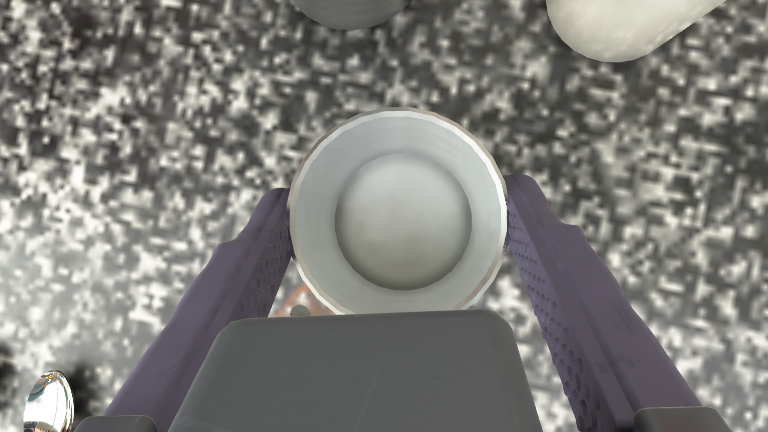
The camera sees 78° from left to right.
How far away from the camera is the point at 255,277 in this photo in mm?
122

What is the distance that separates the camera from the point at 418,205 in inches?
8.18

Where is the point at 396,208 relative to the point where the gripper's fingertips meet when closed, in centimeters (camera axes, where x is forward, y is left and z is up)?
(4.0, -0.1, -0.1)

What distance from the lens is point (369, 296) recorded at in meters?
0.182

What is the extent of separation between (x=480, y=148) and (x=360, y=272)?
8.5cm

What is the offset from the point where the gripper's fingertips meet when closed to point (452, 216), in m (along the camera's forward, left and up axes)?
(0.038, -0.025, -0.005)

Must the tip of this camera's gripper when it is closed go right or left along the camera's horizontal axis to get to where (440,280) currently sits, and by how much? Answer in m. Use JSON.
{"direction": "right", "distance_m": 0.019}

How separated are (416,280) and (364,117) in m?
0.083

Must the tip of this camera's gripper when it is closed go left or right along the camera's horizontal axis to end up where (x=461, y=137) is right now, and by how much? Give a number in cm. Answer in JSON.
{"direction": "right", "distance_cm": 2.0}

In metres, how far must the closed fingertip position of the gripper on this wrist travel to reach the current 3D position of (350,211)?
0.046

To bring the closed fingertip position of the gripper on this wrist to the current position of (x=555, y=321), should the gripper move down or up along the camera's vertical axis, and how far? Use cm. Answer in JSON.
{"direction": "down", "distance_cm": 2.8}

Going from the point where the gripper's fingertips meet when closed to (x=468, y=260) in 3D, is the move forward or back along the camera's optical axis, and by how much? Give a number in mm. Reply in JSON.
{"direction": "forward", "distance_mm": 20}

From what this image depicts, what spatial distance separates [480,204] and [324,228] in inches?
2.45

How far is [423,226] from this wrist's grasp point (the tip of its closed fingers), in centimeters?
4.2

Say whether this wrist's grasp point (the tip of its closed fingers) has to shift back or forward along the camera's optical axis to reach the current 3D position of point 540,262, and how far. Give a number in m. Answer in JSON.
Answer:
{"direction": "back", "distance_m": 0.054}

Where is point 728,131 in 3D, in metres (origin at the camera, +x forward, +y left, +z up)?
(0.242, -0.174, 0.043)

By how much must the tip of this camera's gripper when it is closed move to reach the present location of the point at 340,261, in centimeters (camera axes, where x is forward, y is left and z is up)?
(3.0, 2.3, -2.4)

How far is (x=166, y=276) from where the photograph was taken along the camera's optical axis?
262 mm

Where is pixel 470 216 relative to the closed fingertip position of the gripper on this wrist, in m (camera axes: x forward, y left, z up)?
(0.037, -0.032, -0.005)

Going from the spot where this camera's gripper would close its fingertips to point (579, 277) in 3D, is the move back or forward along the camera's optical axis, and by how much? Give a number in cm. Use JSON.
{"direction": "back", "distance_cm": 6.3}
